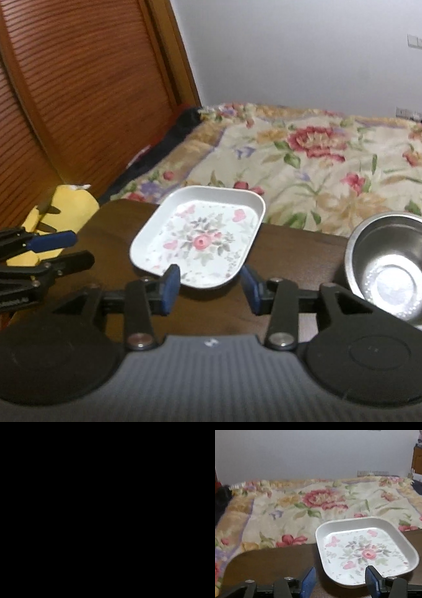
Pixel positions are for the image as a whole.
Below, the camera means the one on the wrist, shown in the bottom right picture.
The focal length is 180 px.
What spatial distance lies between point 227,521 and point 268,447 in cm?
119.1

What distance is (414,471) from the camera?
6.369 feet

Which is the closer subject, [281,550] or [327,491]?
[281,550]

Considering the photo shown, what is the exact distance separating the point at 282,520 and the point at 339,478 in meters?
1.30

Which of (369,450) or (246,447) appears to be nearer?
(246,447)

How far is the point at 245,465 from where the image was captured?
1.77 m

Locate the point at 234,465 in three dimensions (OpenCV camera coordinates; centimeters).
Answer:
(-93.2, -54.4, 175.0)

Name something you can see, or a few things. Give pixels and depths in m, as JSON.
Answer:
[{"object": "dark wooden table", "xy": [264, 569], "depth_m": 0.250}, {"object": "floral blanket", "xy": [328, 502], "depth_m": 0.991}]

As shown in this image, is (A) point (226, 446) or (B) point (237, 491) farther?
(A) point (226, 446)

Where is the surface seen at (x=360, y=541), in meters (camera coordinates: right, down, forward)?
(0.071, 0.046, 0.294)

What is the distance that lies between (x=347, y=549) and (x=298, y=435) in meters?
1.69

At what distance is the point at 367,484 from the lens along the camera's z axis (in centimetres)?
120.9

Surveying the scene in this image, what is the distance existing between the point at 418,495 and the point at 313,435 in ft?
3.94

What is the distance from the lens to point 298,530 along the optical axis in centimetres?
76.9

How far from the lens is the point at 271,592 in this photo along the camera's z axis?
3.45 inches

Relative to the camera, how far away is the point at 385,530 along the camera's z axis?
30.8 cm

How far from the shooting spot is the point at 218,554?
22.91 inches

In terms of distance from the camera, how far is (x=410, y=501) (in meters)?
1.00
